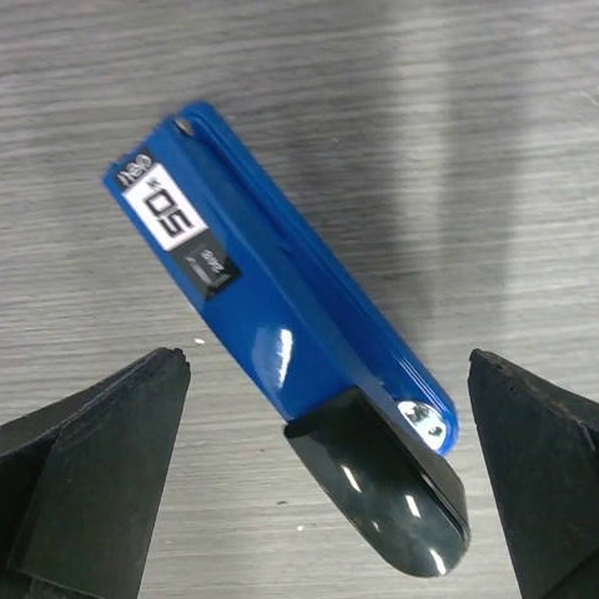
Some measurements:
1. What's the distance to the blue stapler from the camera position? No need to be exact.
approximately 12 cm
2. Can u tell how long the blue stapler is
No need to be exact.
approximately 14 cm
